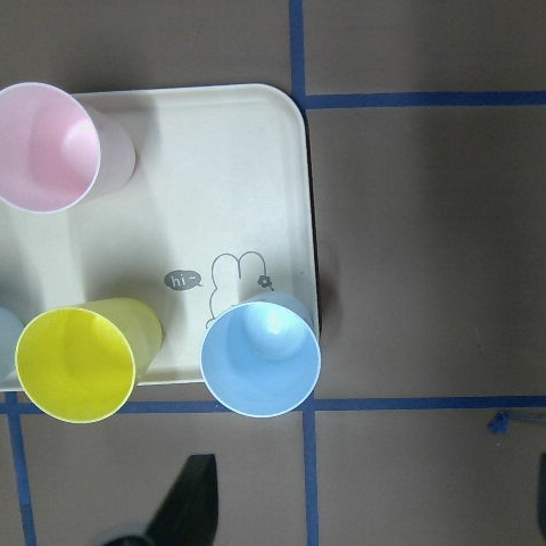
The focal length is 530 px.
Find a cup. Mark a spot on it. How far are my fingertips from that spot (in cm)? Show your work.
Where the fingertips would meet: at (382, 464), depth ≈ 16.0 cm
Cup: at (49, 152), depth ≈ 36.3 cm
Forward = object depth - fingertip depth = 36.3 - 16.0 = 20.3 cm
Right of the fingertips ≈ -21.4 cm
Down from the fingertips ≈ -14.2 cm
Total distance = √(forward² + right² + down²) = √(20.3² + (-21.4)² + (-14.2)²) = 32.7 cm
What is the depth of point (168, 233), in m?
0.403
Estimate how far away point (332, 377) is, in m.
0.428
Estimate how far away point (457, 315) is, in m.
0.418
